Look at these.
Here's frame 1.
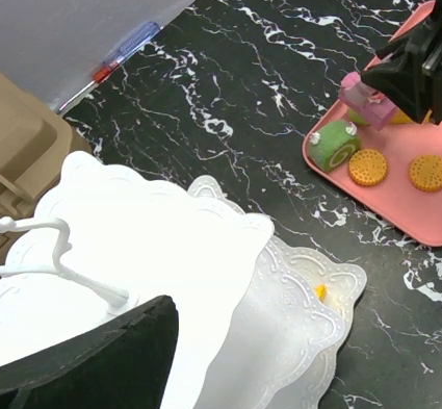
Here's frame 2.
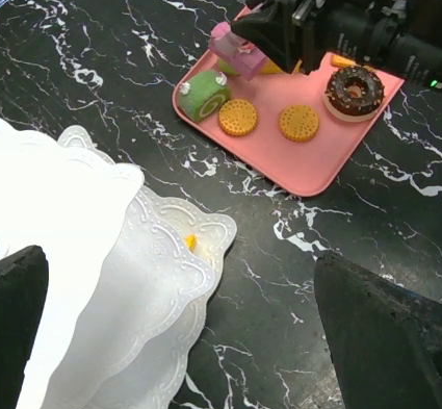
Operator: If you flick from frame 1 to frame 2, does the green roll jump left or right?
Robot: left
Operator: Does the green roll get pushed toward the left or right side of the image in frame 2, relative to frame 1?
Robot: left
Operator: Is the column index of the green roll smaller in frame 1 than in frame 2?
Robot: no
